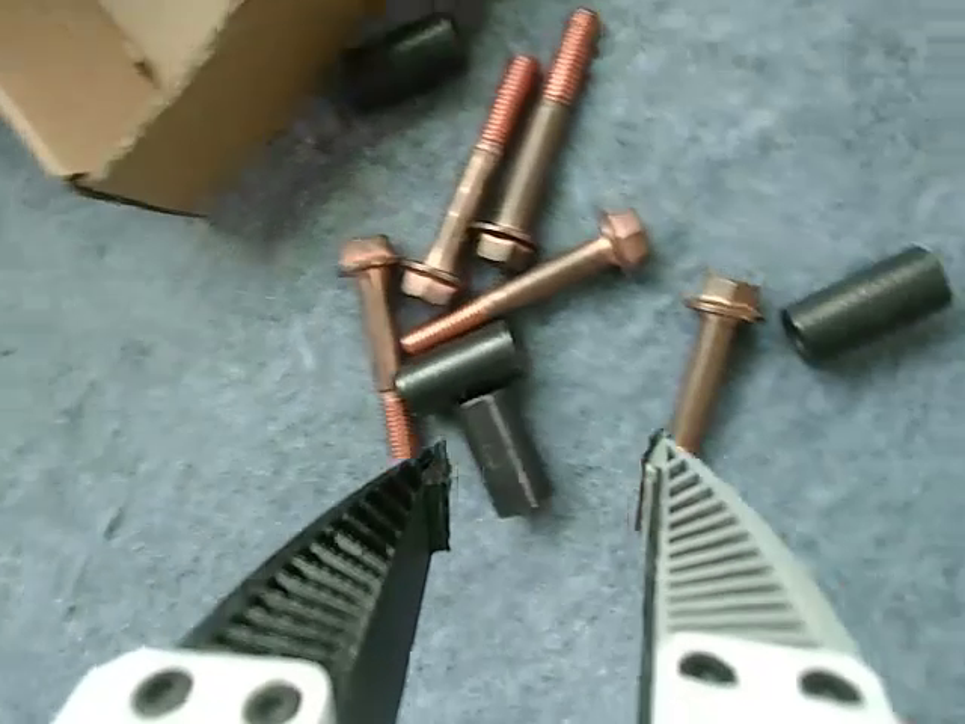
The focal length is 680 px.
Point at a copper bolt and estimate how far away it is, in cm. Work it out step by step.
Pixel: (621, 245)
Edge pixels: (403, 349), (643, 229)
Span in the image = √((643 − 403)² + (349 − 229)²) = 268 px
Physical span ≈ 7.5 cm
Distance = focal length × physical span ÷ span in the image = 680 × 7.5 ÷ 268 = 19.0 cm
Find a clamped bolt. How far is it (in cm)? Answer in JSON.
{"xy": [370, 260], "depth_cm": 19.4}
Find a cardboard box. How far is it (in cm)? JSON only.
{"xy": [159, 109], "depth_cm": 16.9}
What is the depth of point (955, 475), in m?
0.174
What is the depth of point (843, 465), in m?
0.180
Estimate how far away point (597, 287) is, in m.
0.194
